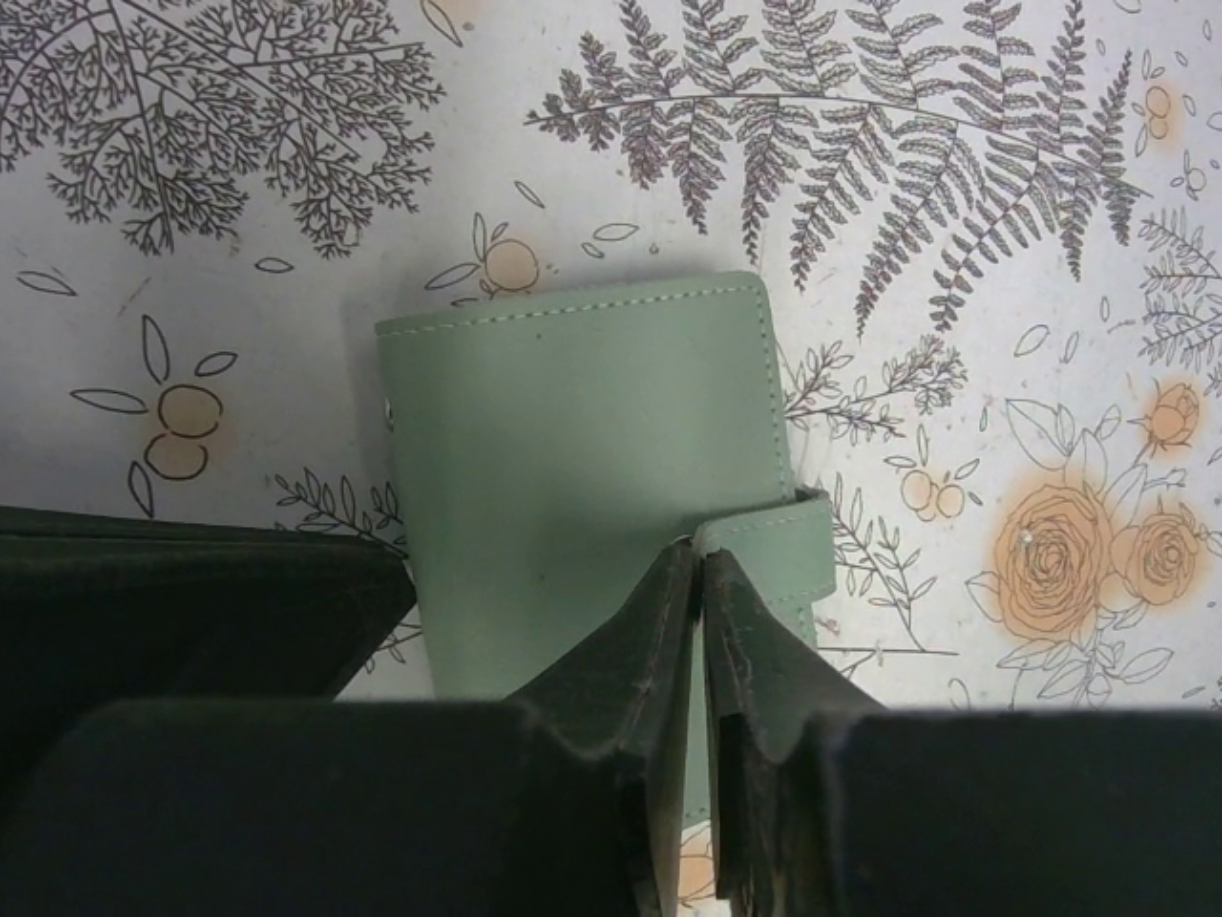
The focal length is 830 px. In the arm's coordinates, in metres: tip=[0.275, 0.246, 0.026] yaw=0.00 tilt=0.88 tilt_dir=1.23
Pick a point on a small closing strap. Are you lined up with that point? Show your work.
Small closing strap: at (779, 539)
Going straight down, the gripper lands at: (654, 549)
Offset right in the picture ≈ 0.020 m
Offset up in the picture ≈ 0.003 m
Picture right, in the arm's axes = (cos(yaw), sin(yaw)) = (cos(0.00), sin(0.00)) = (1.000, 0.000)
Picture up, in the arm's axes = (-sin(yaw), cos(yaw)) = (0.000, 1.000)
Move = offset right × picture right + offset up × picture up = 0.020 × (1.000, 0.000) + 0.003 × (0.000, 1.000) = (0.020, 0.003) m
Target = tip + move = (0.275, 0.246) + (0.020, 0.003) = (0.295, 0.249) m
Length of the move = √(0.020² + 0.003²) = 0.02022 m
Lined up (within 0.02 m)? 0.02022 ≥ 0.02, so no
